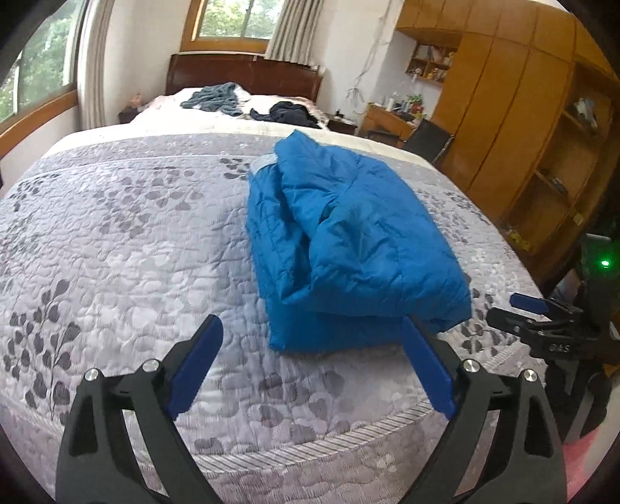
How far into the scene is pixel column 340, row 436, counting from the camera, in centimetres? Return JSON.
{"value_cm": 16.9}
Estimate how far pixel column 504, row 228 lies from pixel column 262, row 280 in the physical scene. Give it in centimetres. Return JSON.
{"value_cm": 174.7}
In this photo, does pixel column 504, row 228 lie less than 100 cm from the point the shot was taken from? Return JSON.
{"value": false}
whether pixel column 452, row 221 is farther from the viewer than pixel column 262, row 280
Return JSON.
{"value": true}
